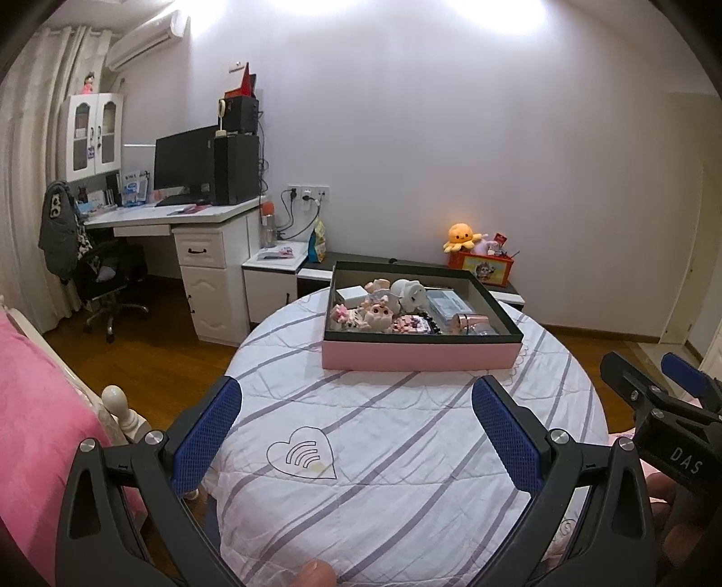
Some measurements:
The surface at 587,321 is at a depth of 163.5 cm.
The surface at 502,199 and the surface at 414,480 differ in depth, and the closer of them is the surface at 414,480.
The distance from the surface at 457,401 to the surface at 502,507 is 15.0 cm.
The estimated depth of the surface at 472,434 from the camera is 26.2 cm.
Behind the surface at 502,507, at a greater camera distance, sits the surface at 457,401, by 13.3 cm.
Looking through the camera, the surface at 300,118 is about 130.6 cm away.
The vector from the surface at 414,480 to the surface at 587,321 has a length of 229.7 cm.
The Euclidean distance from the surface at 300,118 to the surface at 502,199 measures 124.2 cm.
